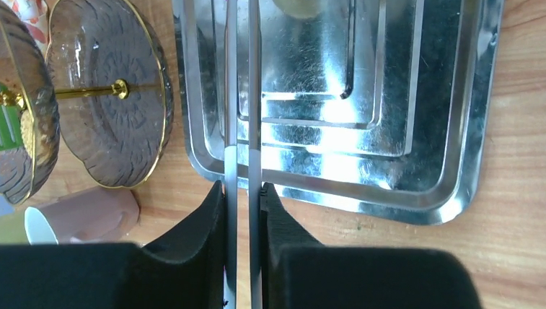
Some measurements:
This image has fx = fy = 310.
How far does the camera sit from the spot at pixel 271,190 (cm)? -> The camera is 13 cm from the spot at pixel 271,190.
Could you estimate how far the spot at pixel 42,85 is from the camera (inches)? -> About 9 in.
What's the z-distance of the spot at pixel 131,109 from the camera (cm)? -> Approximately 38 cm.
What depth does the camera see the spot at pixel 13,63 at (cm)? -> It's roughly 22 cm from the lens.
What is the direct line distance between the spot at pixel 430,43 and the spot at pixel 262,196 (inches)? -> Roughly 6 in in a straight line.
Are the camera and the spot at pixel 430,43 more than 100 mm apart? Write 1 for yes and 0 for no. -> 1
